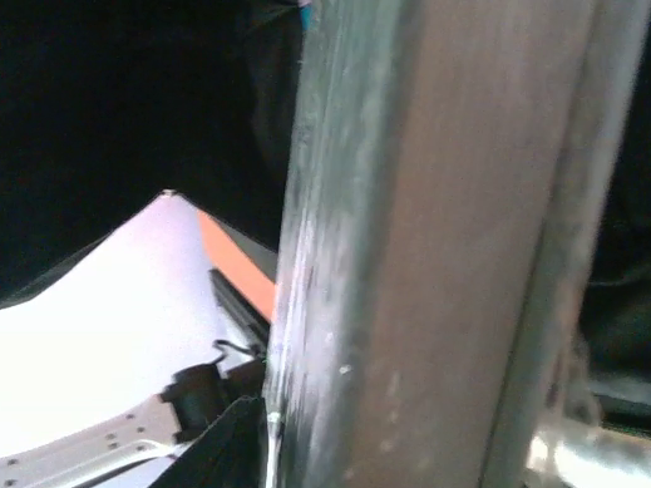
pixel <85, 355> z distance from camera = 0.821 metres
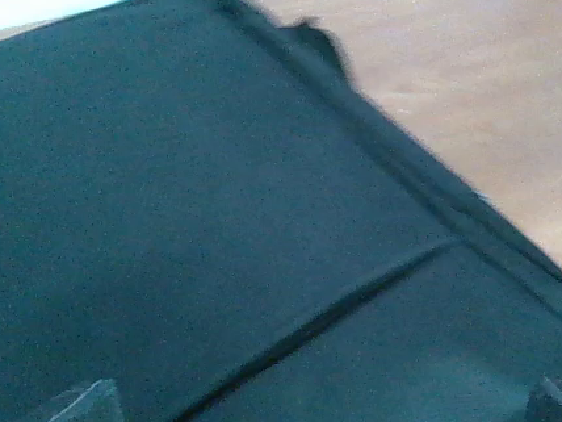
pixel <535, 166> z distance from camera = 0.425 metres
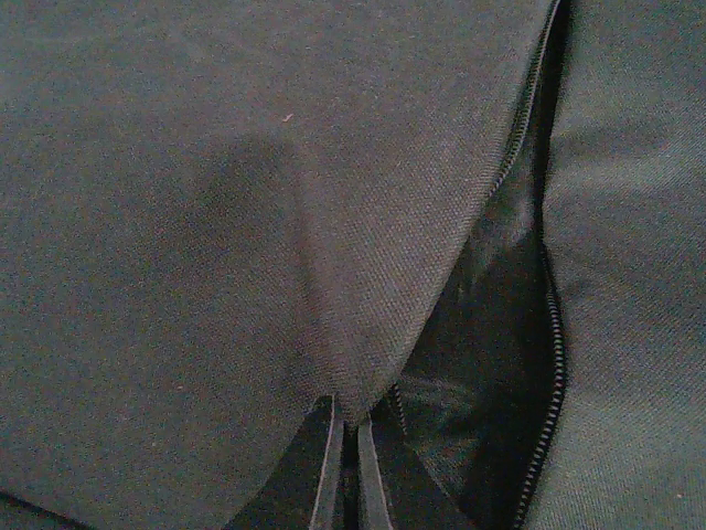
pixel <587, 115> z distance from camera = 0.143 metres
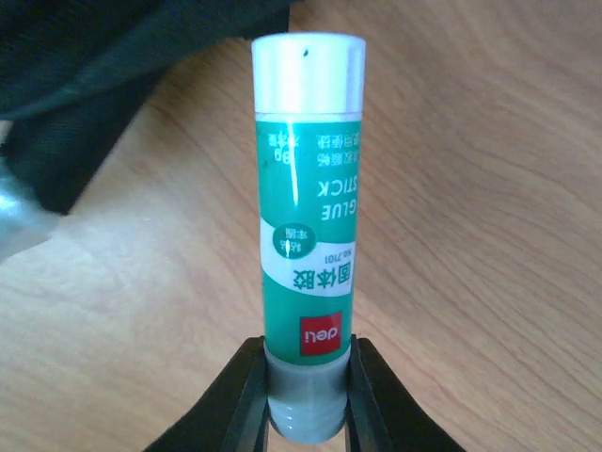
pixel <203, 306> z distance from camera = 0.140 metres
